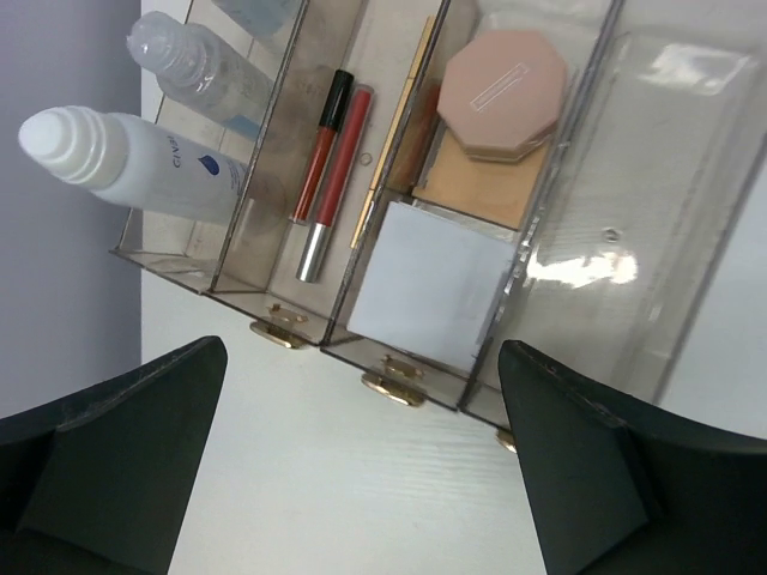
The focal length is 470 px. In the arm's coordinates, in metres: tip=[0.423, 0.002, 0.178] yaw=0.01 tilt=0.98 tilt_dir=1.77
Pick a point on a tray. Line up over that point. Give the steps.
Tray: at (671, 240)
Going straight down, the gripper lands at: (424, 340)
Gap right in the picture ≈ 0.132 m
Gap up in the picture ≈ 0.056 m
Picture right, in the arm's axes = (cos(yaw), sin(yaw)) = (cos(0.01), sin(0.01)) = (1.000, 0.010)
Picture up, in the arm's axes = (-sin(yaw), cos(yaw)) = (-0.010, 1.000)
Move = gap right × picture right + gap up × picture up = 0.132 × (1.000, 0.010) + 0.056 × (-0.010, 1.000) = (0.131, 0.057) m
New position = tip + move = (0.423, 0.002) + (0.131, 0.057) = (0.554, 0.059) m
Length of the move = √(0.131² + 0.057²) = 0.143 m
Lined up before moving (within 0.02 m)? 0.143 ≥ 0.02, so no
